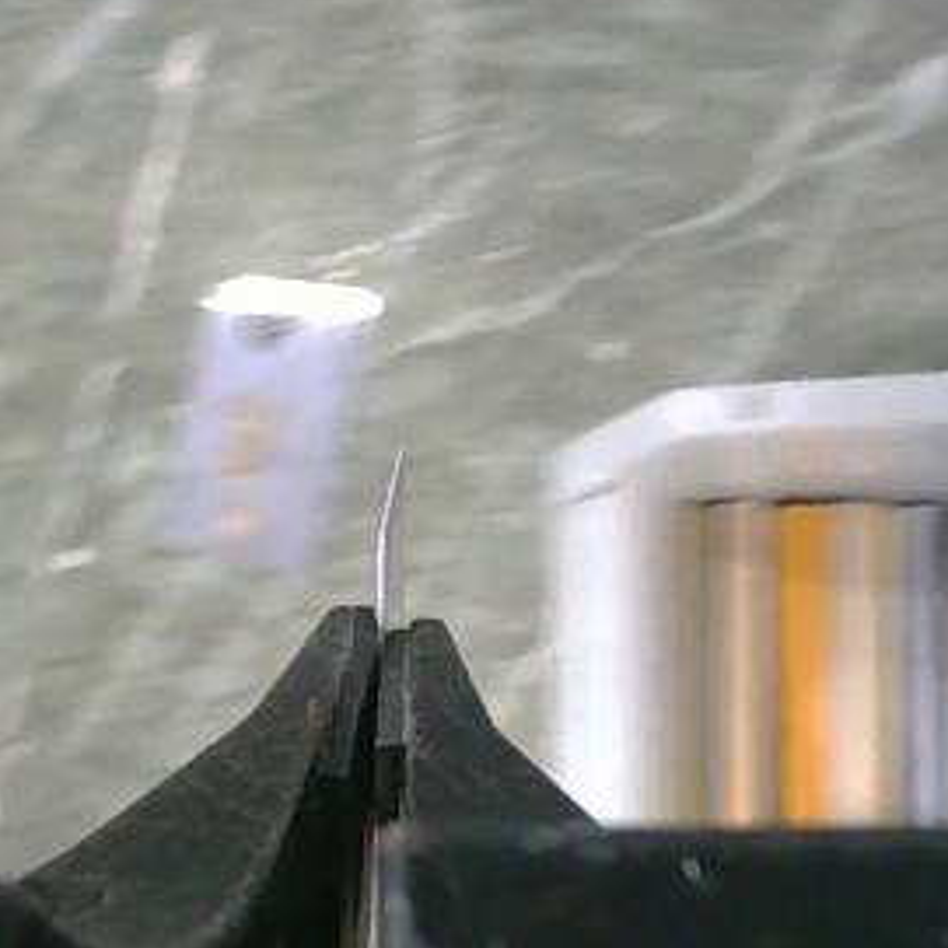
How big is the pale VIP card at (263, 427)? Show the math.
Real size ≈ 8.6 cm
Edge pixels: (235, 558), (296, 281)
Size in pixels = √((296 - 235)² + (558 - 281)²) = 284 px
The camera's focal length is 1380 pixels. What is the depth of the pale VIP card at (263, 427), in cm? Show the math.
Distance = focal length × real size / size in pixels = 1380 × 8.6 / 284 = 41.8 cm
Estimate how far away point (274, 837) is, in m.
0.084
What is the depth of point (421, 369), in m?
0.401
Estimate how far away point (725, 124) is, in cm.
38.3
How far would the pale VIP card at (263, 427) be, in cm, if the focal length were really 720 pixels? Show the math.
Distance = focal length × real size / size in pixels = 720 × 8.6 / 284 = 21.8 cm
